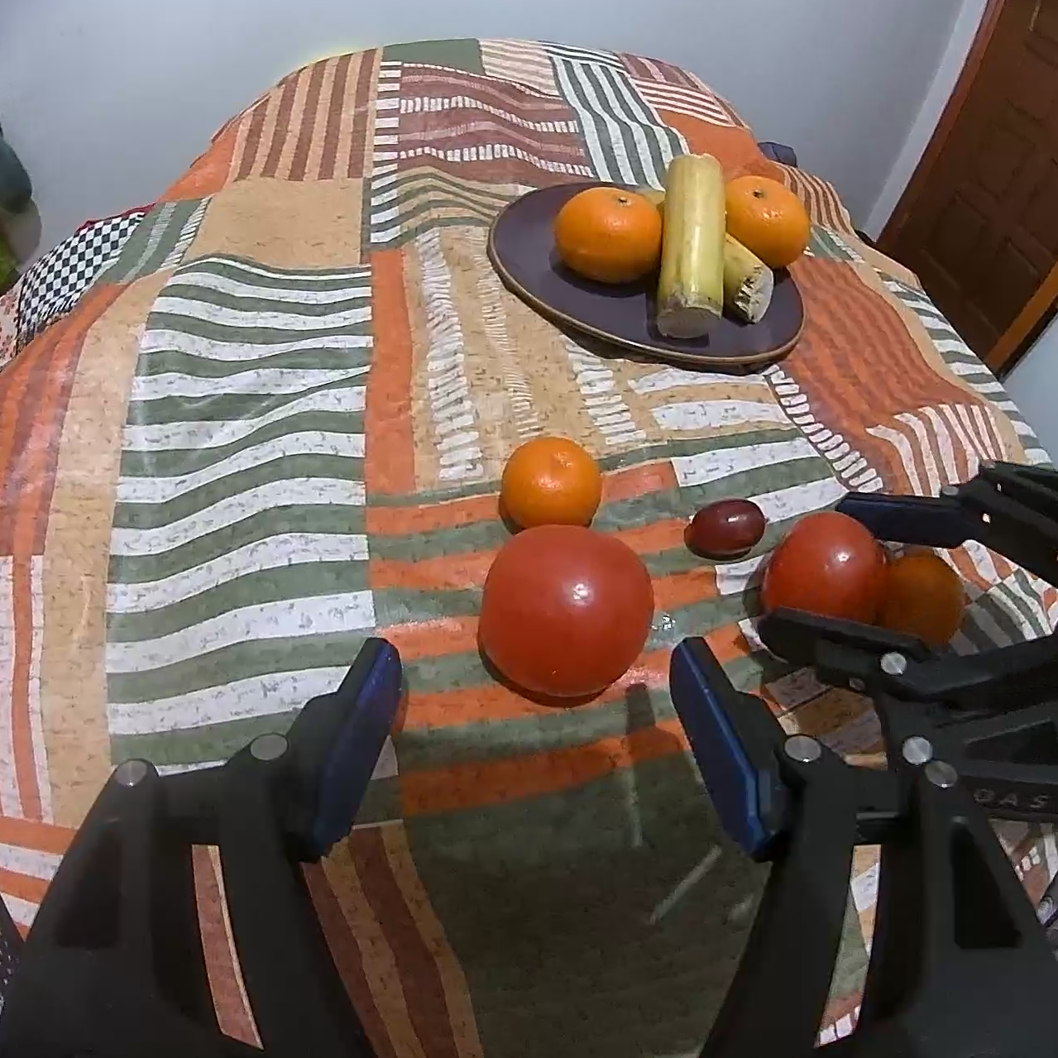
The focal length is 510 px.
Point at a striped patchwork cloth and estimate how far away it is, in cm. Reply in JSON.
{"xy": [248, 396], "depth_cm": 19.8}
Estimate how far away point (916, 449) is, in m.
0.200
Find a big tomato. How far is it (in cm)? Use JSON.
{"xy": [566, 607], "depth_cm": 12.3}
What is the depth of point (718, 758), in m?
0.075
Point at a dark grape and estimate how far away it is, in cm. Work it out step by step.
Position in the image: (727, 530)
Opposite edges: (724, 499), (727, 556)
Size in the image = √((727 − 724)² + (556 − 499)²) = 57 px
Real size ≈ 2.0 cm
Depth = focal length × real size / size in the image = 510 × 2.0 / 57 = 17.9 cm
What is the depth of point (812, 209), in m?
0.429
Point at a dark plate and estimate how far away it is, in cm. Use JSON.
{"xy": [528, 269], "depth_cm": 25.0}
